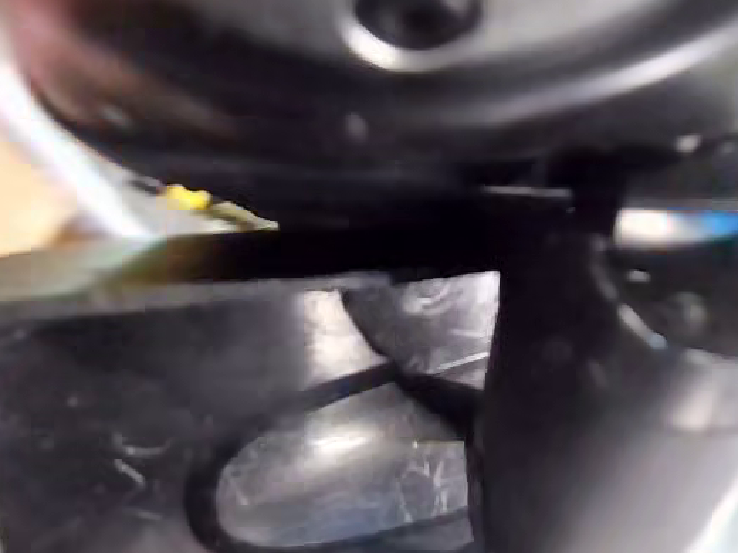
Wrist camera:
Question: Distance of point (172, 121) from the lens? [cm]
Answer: 5.7 cm

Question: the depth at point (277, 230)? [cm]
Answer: 8.1 cm

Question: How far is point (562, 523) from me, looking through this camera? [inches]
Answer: 2.3 in

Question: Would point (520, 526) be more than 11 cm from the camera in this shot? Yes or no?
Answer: no

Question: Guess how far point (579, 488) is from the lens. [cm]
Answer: 5.6 cm

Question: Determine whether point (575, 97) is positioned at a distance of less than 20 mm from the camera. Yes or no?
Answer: no

